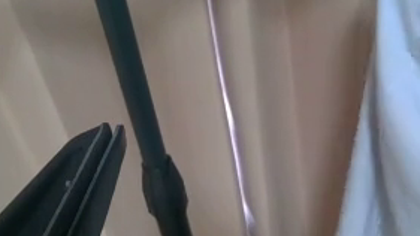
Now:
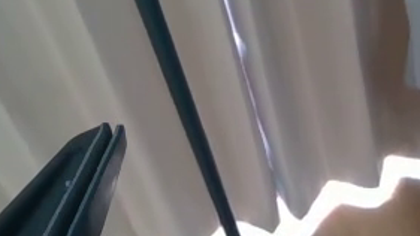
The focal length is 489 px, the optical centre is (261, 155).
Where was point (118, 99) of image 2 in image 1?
out of view
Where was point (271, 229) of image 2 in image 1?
out of view
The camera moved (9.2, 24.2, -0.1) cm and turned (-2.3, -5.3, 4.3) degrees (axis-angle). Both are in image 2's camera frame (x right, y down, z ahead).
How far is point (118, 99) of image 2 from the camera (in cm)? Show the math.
Same point in image 1: out of view, so can't triangulate
Estimated depth ≈ 76.9 cm
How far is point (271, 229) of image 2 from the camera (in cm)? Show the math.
Same point in image 1: out of view, so can't triangulate
Estimated depth ≈ 102.6 cm
